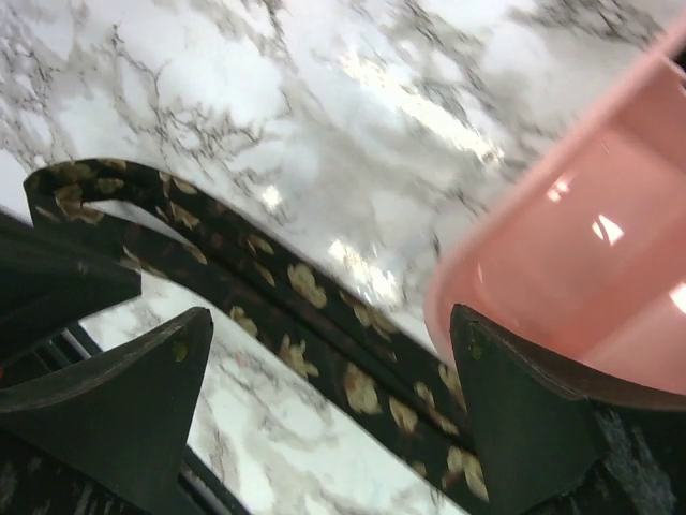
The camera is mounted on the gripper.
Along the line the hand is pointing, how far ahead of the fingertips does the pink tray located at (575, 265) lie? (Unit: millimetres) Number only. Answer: 53
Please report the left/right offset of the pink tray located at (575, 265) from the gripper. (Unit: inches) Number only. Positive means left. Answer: -4.9
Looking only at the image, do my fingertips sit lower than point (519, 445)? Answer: no
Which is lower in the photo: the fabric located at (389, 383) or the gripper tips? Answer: the fabric located at (389, 383)
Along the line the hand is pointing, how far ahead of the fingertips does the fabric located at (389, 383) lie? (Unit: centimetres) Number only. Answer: 2.5
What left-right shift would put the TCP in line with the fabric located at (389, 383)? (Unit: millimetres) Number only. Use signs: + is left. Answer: -33
